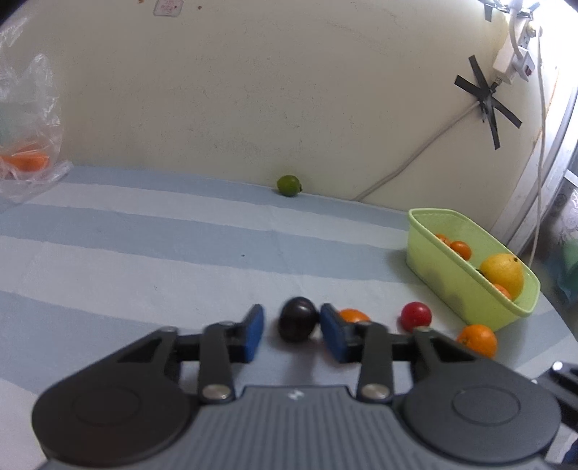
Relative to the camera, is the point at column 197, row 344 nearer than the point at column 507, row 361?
Yes
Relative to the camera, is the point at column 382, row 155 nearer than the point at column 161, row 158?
No
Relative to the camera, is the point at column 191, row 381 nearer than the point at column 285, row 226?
Yes
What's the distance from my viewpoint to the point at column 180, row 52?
Roughly 22.8 cm
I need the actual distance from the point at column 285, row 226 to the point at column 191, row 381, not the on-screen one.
Roughly 18.7 cm
